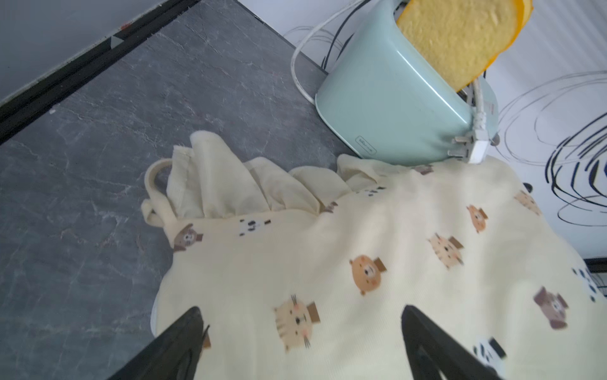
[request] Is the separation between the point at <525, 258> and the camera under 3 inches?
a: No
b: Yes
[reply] a
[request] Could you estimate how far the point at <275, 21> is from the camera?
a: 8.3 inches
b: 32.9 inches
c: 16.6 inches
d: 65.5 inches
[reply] c
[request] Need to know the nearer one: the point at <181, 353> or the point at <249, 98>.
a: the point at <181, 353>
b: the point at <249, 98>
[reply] a
